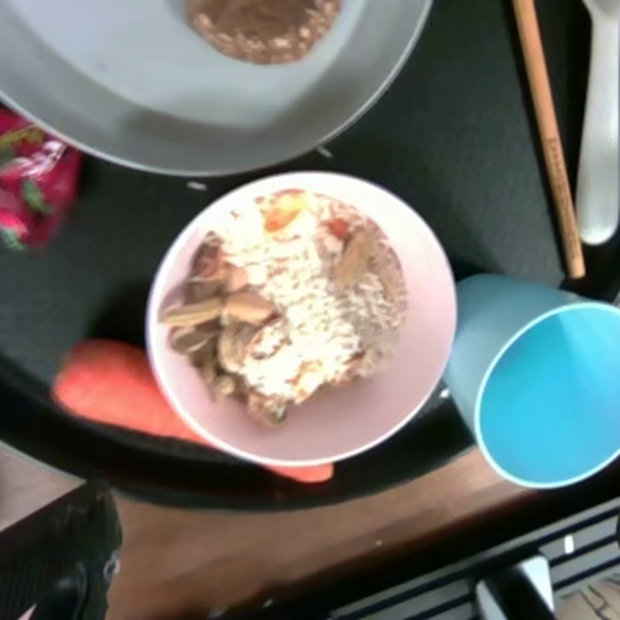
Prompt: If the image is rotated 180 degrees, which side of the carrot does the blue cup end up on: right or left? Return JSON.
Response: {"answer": "left"}

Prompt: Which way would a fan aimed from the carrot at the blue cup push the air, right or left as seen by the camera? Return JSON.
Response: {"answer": "right"}

